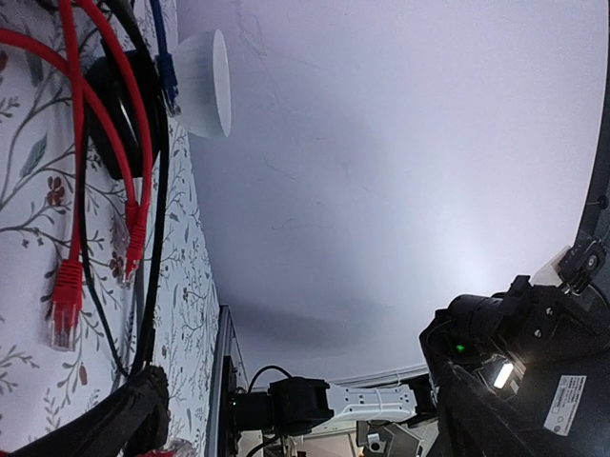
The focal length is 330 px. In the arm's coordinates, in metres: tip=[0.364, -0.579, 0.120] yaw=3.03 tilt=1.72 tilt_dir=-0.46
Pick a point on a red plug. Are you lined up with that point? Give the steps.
Red plug: at (67, 308)
Going straight down, the gripper lands at: (20, 390)
Error right in the image ≈ -0.043 m (measured in the arm's xy plane; from this camera angle, the point appears right of the landing spot)
Error up in the image ≈ 0.007 m
Image right, in the arm's axes = (cos(yaw), sin(yaw)) = (cos(3.03), sin(3.03)) = (-0.994, 0.111)
Image up, in the arm's axes = (-sin(yaw), cos(yaw)) = (-0.111, -0.994)
Move = error right × image right + error up × image up = -0.043 × (-0.994, 0.111) + 0.007 × (-0.111, -0.994) = (0.042, -0.012) m
New position = tip + move = (0.364, -0.579) + (0.042, -0.012) = (0.406, -0.591) m
Length of the move = √(0.042² + (-0.012)²) = 0.044 m
Lined up (within 0.02 m)? 0.044 ≥ 0.02, so no
